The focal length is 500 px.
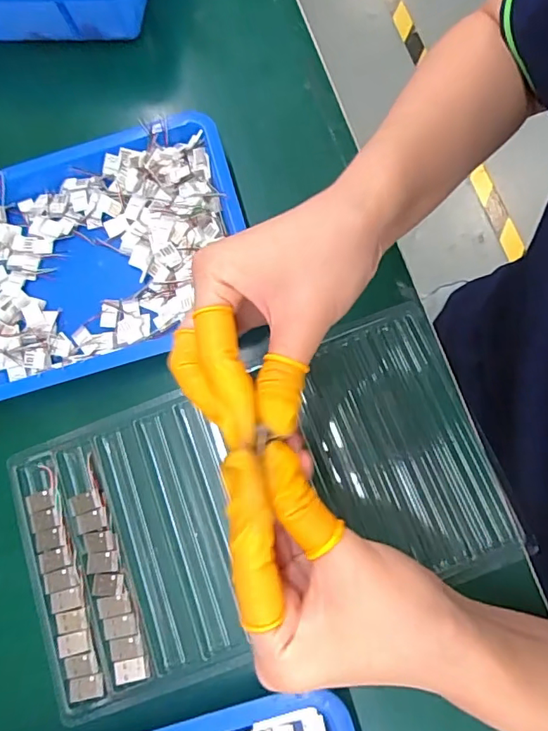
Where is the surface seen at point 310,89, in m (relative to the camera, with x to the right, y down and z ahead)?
(0.028, -0.216, 0.383)

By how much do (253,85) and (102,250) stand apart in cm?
18.3

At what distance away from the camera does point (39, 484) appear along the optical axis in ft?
1.07

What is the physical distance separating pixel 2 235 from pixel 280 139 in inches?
8.86

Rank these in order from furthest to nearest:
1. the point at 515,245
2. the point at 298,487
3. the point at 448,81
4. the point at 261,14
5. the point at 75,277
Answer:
the point at 515,245 → the point at 261,14 → the point at 75,277 → the point at 448,81 → the point at 298,487

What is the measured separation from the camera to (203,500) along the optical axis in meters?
0.33

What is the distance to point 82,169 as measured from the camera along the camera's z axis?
36.7cm

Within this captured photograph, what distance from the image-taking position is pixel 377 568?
8.01 inches

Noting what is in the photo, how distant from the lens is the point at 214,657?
0.30m

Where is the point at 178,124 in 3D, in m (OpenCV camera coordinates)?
(-0.071, -0.178, 0.357)

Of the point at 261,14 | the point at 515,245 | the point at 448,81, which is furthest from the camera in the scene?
the point at 515,245

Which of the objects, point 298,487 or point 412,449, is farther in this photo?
point 412,449

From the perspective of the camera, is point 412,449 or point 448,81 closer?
point 448,81

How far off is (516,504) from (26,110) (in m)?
0.50

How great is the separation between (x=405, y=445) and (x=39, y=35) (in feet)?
1.45

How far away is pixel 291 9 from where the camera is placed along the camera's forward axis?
399 mm

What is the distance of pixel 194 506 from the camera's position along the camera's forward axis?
326 millimetres

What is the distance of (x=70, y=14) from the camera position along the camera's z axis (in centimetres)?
37.1

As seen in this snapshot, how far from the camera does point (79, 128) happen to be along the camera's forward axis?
1.441 feet

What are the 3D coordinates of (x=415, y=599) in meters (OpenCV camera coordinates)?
(0.054, 0.090, 0.201)

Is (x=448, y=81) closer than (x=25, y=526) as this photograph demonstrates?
Yes

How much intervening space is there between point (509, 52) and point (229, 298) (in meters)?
0.23

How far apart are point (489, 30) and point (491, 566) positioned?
1.050 ft
